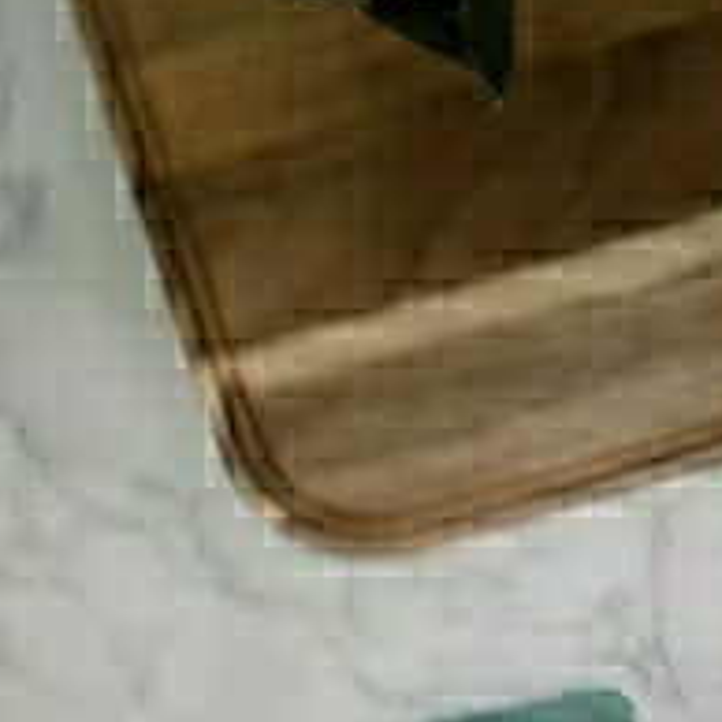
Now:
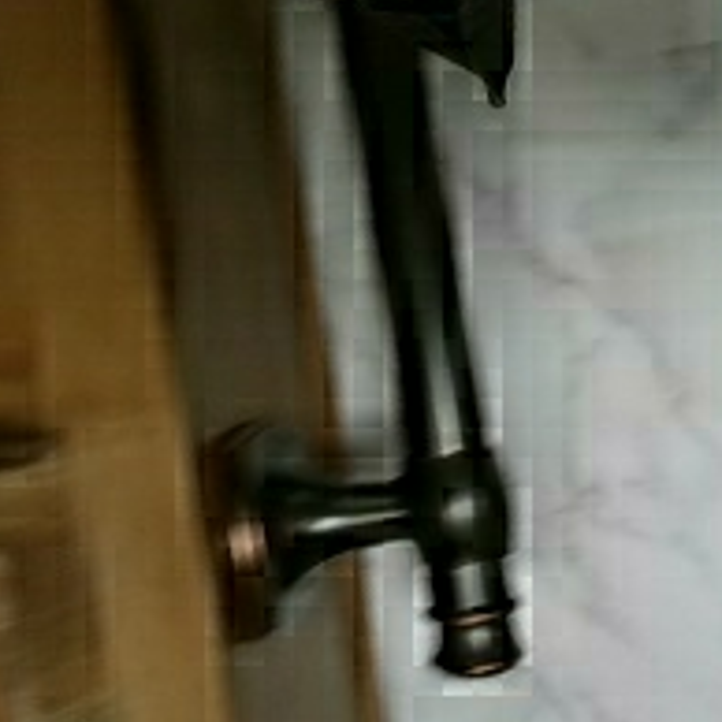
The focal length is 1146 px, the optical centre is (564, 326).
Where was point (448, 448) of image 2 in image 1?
out of view
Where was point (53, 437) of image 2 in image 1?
out of view
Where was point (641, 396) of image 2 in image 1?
[11, 466]
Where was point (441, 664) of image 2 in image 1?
out of view
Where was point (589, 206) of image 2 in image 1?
out of view
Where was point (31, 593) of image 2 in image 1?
out of view
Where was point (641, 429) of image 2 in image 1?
[15, 495]
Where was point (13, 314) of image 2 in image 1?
out of view
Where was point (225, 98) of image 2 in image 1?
out of view
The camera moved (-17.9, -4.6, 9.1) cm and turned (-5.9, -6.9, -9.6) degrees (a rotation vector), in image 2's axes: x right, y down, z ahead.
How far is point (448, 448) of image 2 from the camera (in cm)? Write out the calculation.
Same point in image 1: out of view, so can't triangulate
Depth ≈ 28.0 cm
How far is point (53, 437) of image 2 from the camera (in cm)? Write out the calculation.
Same point in image 1: out of view, so can't triangulate
Depth ≈ 23.8 cm
